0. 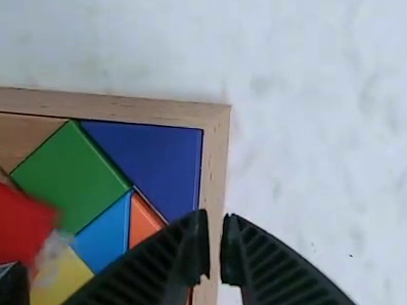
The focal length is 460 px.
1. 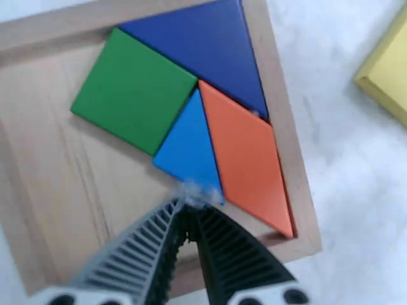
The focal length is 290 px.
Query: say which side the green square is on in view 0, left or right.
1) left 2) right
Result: 1
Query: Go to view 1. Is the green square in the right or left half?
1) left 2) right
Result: 1
